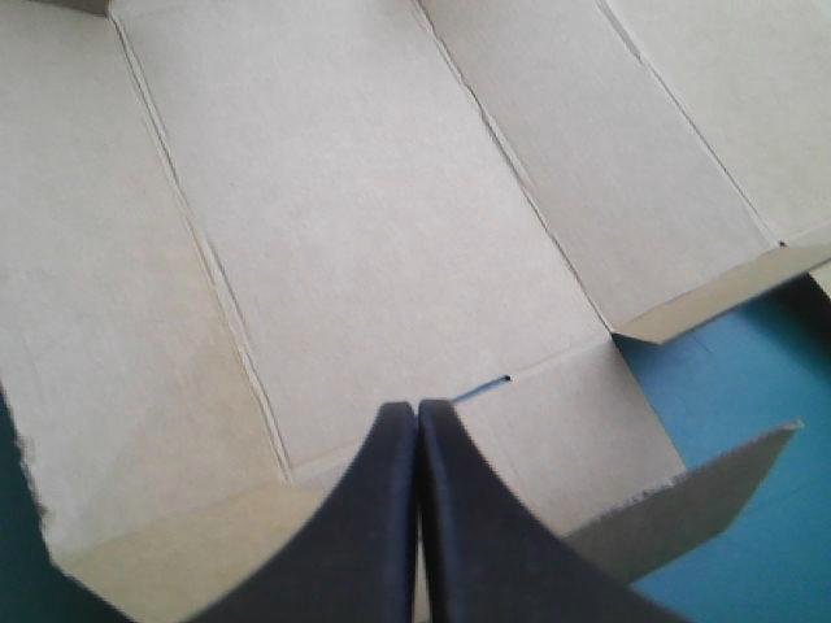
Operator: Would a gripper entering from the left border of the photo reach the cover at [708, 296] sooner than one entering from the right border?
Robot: no
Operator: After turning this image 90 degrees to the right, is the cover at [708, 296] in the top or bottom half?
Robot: bottom
